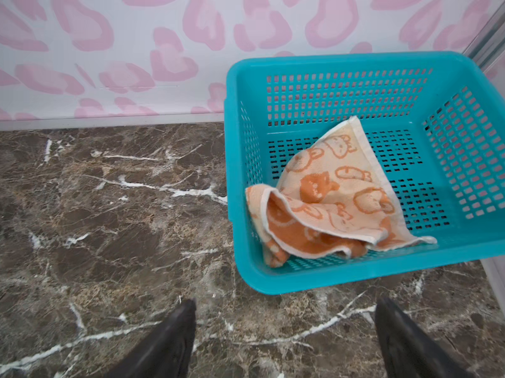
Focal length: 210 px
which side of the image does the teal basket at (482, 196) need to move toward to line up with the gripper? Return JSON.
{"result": "left"}
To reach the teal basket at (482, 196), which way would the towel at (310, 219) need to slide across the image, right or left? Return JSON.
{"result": "right"}
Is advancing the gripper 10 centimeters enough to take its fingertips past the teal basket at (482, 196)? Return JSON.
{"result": false}
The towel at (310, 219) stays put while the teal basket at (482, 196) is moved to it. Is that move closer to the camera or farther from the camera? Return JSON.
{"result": "closer"}
